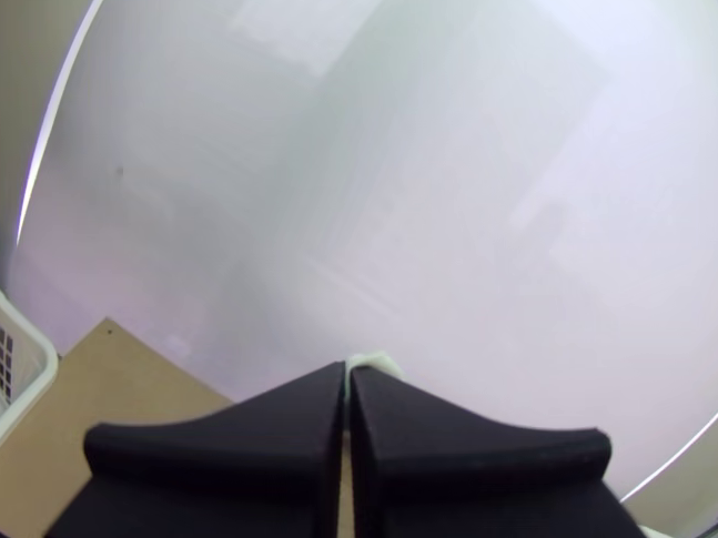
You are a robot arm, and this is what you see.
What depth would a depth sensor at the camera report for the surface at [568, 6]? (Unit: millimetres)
440
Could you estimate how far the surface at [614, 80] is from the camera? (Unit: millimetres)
476
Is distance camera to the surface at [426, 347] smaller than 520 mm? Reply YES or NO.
NO
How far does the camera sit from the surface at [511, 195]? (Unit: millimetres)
563
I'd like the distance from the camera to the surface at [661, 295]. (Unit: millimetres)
606
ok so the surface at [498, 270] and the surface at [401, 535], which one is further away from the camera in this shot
surface at [498, 270]
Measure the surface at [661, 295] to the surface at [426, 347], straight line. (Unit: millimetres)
515
